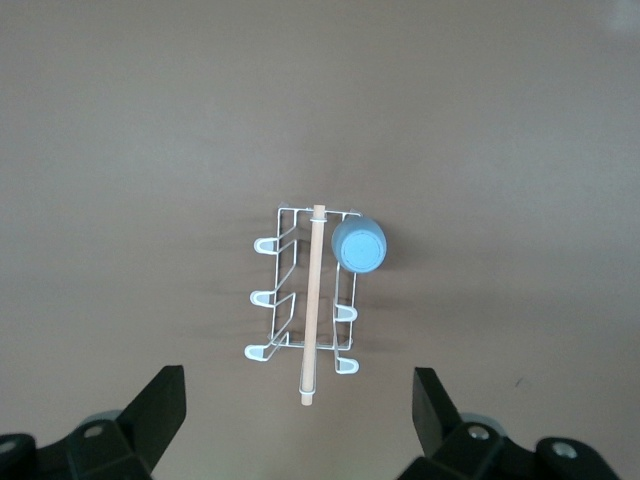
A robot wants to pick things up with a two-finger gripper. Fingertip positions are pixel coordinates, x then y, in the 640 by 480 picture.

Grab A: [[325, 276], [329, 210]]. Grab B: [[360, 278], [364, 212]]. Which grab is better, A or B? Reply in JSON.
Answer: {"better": "B", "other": "slips"}

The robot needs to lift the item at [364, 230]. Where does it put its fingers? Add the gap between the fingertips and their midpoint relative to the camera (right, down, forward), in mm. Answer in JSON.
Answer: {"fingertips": [[333, 261], [386, 229]], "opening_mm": 78, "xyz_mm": [47, 2, 499]}

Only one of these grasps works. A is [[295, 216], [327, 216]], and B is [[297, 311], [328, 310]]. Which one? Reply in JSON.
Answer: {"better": "B", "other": "off_balance"}

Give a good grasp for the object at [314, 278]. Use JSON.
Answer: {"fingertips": [[300, 300], [326, 302]]}

